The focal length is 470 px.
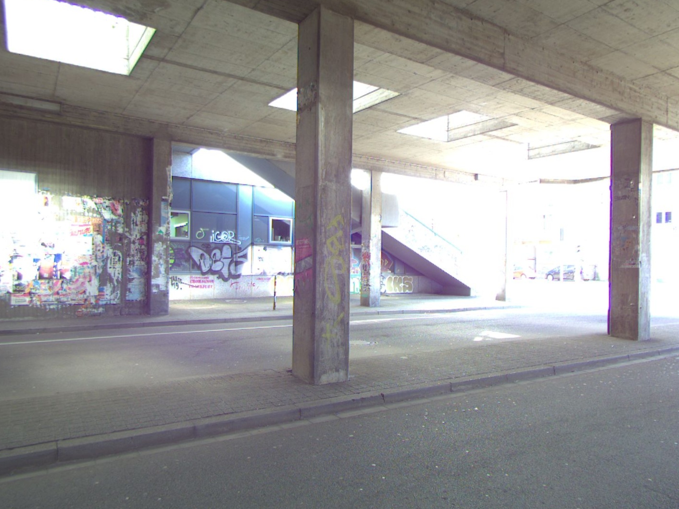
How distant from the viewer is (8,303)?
10382 mm

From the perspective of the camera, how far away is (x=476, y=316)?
13.2m

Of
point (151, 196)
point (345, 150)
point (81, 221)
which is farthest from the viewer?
point (151, 196)

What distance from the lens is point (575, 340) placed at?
27.6ft

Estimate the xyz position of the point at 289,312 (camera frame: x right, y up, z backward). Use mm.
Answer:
(-586, -650, -5506)

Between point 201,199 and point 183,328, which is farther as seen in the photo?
point 201,199

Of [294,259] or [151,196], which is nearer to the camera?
[294,259]

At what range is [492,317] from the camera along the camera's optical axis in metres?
12.9

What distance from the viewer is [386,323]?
11398mm

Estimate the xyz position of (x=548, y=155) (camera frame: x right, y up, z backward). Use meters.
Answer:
(6.85, 3.12, -15.97)

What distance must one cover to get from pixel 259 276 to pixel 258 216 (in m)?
2.14

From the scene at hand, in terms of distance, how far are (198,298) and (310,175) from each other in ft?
39.0

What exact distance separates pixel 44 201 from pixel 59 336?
3.83m

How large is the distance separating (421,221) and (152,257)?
11.4 m

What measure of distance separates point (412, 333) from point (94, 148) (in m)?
8.72

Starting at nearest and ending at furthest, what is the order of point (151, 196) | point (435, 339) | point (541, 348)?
point (541, 348), point (435, 339), point (151, 196)

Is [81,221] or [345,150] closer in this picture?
[345,150]

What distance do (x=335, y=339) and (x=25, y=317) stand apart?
731 centimetres

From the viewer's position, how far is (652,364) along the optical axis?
7.17 metres

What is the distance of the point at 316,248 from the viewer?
17.1 ft

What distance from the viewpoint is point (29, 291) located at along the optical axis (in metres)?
10.6

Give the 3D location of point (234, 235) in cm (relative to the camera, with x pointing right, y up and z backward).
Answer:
(-386, 67, -1715)

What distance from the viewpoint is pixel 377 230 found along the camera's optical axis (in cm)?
1904
